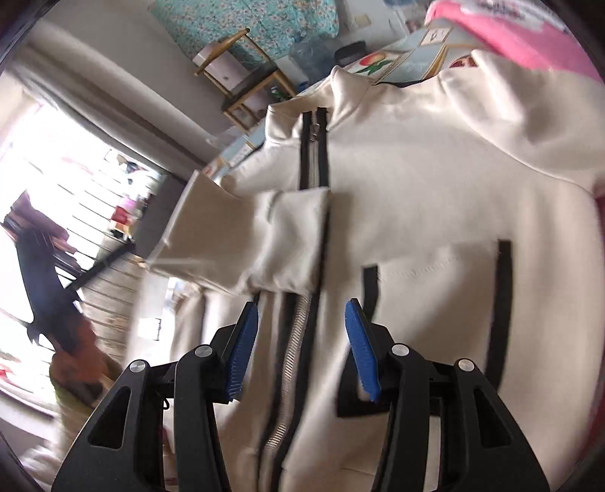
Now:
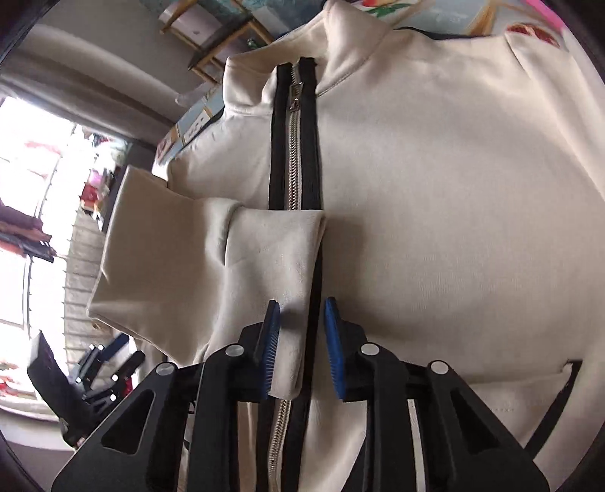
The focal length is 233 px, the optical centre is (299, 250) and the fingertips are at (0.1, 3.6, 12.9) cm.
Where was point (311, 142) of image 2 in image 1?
[324, 159]
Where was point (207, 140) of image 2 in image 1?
[251, 162]
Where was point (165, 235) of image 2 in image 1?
[221, 217]
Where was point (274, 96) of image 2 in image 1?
[301, 133]
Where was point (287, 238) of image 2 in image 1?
[308, 203]
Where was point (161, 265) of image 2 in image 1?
[216, 235]
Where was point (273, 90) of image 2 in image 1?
[300, 129]
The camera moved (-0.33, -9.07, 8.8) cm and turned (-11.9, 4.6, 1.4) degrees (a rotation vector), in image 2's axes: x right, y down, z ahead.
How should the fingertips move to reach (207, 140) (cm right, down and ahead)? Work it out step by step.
Same point in image 1: (251, 162)
Lens distortion: too large to triangulate
Depth ≈ 24.7 cm
Right of the camera ≈ -11.4 cm
Down from the camera ≈ -13.5 cm
From the fingertips = (right, down, depth) - fingertips = (-11.4, -13.5, 24.7) - (0.1, 3.6, 12.9) = (-11.5, -17.1, 11.8) cm
Is that point where the fingertips would close? no
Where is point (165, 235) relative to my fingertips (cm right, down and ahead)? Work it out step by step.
Same point in image 1: (221, 217)
Lens distortion: significant, but it mostly cancels in the depth
Without the rotation = (221, 217) rotated by (11.9, -4.6, -1.4) degrees = (193, 166)
Shift in y = 166 - 235 = -69 px
Pixels from centre = 166 - 250 = -84 px
Depth = (focal length × move down - pixels from centre × move ahead) / shift = (233 × (-9.07) - (-84) × 8.8) / (-69) = (-2113.31 - (-739.2)) / (-69) = -1374.11 / (-69) = 19.9 cm
Right of the camera ≈ -13.0 cm
Down from the camera ≈ -1.4 cm
From the fingertips = (right, down, depth) - fingertips = (-13.0, -1.4, 19.9) - (0.1, 3.6, 12.9) = (-13.1, -5.0, 7.0) cm
Is that point where the fingertips would close? no
